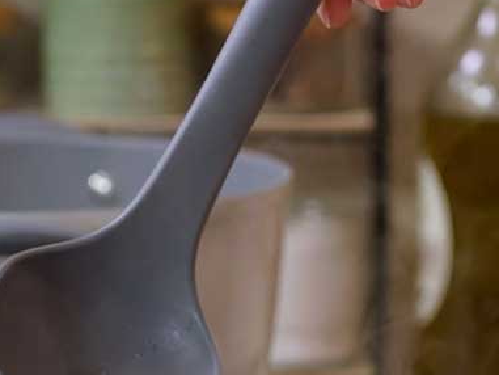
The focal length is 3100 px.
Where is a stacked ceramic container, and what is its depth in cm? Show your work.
Location: (118, 49)
Edge pixels: (42, 59), (193, 38)
Span in the image = √((193 − 42)² + (59 − 38)²) = 152 px
Real span ≈ 7.8 cm
Depth = focal length × real span / span in the image = 3100 × 7.8 / 152 = 159.1 cm
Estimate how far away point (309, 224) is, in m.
1.599
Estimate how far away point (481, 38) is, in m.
1.565
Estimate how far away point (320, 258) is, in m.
1.602
